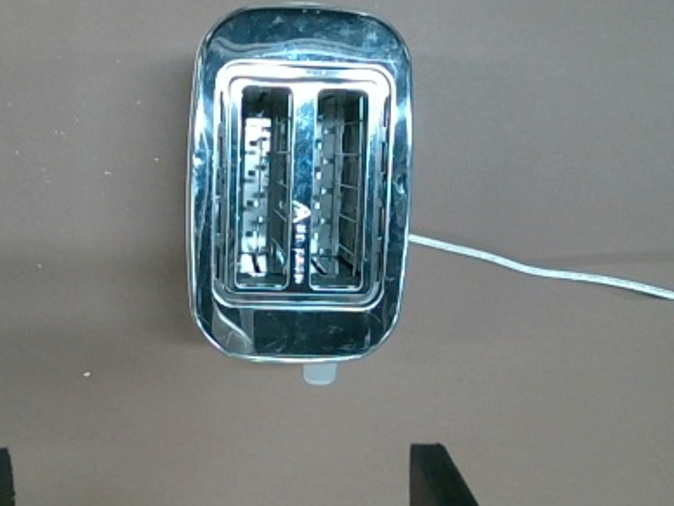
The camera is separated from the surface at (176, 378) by 65.1 centimeters.
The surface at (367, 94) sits 45.9 centimeters from the camera.
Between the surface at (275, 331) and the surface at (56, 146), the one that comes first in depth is the surface at (275, 331).
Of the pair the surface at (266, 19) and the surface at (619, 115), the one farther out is the surface at (619, 115).
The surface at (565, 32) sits 66.1 centimeters from the camera.
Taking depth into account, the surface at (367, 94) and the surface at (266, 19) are 8.5 centimeters apart.
